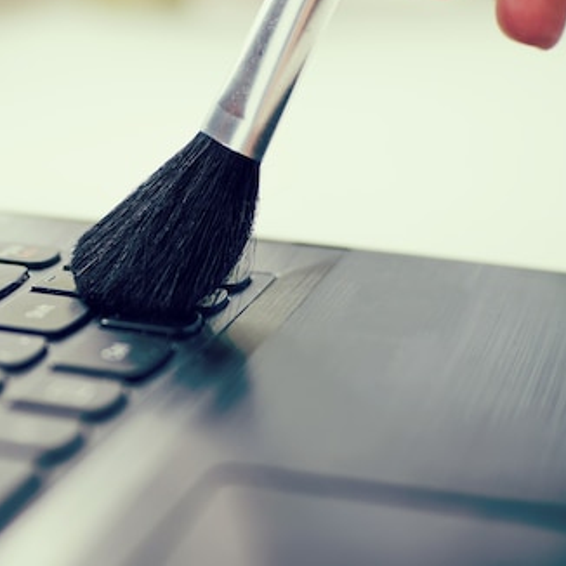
Relative to the camera, the brush bristle @ (171, 235) sits at a depth of 366 mm.
The makeup brush lies at roughly 371 mm from the camera.
At its longest, the brush bristle @ (171, 235) measures roughly 39 mm.
